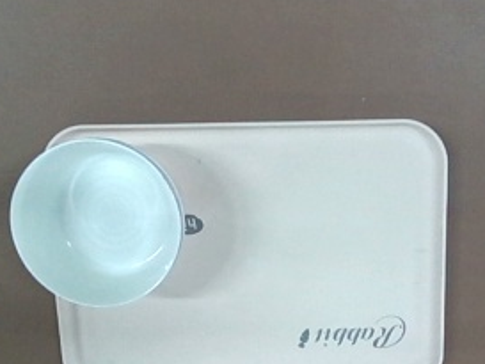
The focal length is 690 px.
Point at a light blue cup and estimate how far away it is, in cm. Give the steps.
Position in the image: (96, 208)
Opposite edges: (11, 222), (182, 222)
Span in the image = 182 - 11 = 171 px
Actual span: about 11.7 cm
Depth = focal length * actual span / span in the image = 690 * 11.7 / 171 = 47.2 cm
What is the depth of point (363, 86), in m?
0.518
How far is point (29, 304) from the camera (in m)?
0.554
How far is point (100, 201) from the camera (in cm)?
51.6
